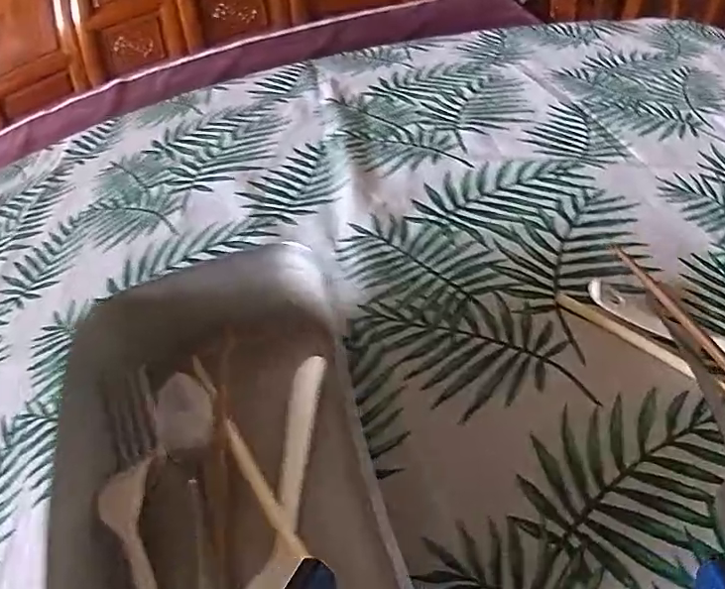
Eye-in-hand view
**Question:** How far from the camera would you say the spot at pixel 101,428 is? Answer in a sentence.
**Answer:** The z-distance from the camera to the spot at pixel 101,428 is 0.257 metres.

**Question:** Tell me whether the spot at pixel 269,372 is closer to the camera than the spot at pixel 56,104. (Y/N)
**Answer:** Y.

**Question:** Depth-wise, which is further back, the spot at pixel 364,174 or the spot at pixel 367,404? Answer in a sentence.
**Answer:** Of the spot at pixel 364,174 and the spot at pixel 367,404, the camera is farther from the spot at pixel 364,174.

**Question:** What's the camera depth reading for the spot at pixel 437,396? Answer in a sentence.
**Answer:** The camera's distance to the spot at pixel 437,396 comes out to 0.267 metres.

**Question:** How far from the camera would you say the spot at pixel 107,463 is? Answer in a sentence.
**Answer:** Looking through the camera, the spot at pixel 107,463 is about 0.250 metres away.

